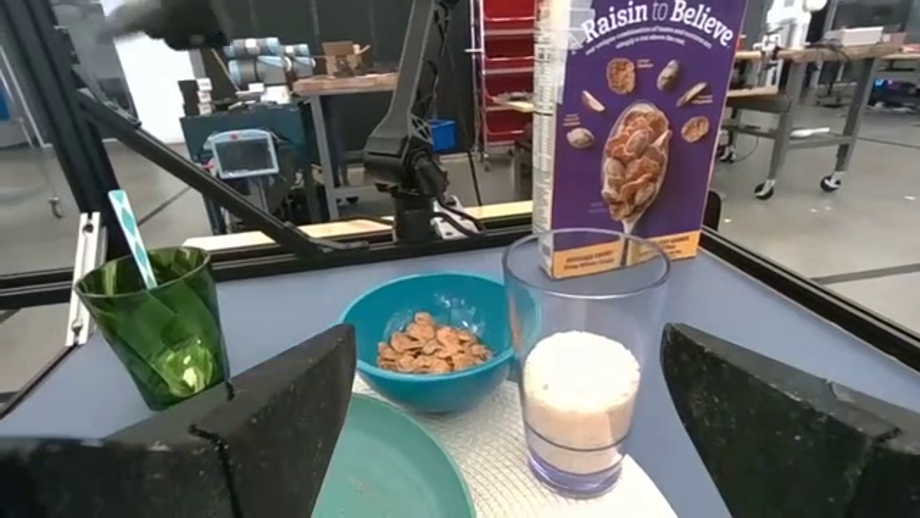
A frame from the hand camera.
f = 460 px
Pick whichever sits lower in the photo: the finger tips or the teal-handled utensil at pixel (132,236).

The finger tips

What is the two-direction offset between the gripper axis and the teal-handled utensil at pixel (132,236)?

Left 267 mm, down 52 mm

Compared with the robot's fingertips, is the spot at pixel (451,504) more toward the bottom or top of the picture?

Bottom

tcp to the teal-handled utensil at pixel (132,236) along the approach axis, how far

Around 244 mm

